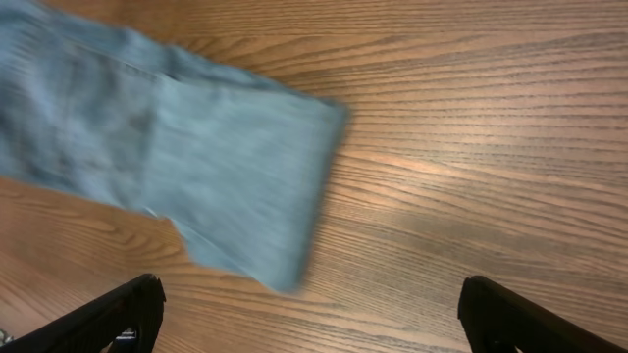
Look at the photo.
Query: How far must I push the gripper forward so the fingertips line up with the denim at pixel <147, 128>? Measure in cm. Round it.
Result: 34
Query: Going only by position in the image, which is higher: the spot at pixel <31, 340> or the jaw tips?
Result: the jaw tips
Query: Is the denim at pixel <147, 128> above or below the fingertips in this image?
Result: above
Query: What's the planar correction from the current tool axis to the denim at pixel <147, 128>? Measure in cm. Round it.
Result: 22 left and 5 down
